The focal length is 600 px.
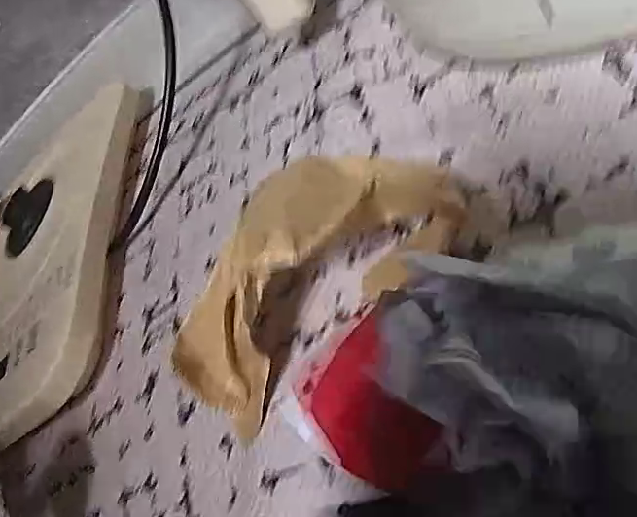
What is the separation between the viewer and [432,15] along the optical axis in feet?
0.610

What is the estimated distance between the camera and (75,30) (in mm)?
388

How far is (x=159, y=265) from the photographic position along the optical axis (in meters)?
0.280

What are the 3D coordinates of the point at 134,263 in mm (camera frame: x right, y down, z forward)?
(-95, 2, 298)

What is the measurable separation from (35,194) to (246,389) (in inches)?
9.94

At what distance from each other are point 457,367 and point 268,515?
10.5 cm

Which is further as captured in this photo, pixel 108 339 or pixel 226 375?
pixel 108 339

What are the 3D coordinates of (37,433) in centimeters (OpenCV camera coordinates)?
(-16.1, 8.9, 29.6)

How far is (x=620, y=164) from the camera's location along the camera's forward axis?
15.6 cm

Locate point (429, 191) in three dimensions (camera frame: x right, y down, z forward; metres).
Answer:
(0.028, -0.017, 0.151)

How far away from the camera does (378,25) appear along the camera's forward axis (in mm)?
264

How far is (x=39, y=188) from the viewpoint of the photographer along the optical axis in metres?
0.358

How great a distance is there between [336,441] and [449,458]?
2.2 cm

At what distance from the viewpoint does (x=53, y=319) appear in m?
0.270

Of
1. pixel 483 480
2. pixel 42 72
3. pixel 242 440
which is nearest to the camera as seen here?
pixel 483 480

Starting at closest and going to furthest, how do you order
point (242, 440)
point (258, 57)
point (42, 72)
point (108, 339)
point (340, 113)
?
point (242, 440)
point (340, 113)
point (108, 339)
point (258, 57)
point (42, 72)

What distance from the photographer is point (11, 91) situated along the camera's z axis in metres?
0.417

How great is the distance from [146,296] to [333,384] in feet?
0.638

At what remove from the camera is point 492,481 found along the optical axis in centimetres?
10.3

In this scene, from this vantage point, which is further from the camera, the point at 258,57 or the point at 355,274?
the point at 258,57

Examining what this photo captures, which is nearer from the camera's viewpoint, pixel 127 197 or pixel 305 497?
pixel 305 497

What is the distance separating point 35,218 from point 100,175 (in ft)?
0.229

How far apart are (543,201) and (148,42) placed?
0.322 m
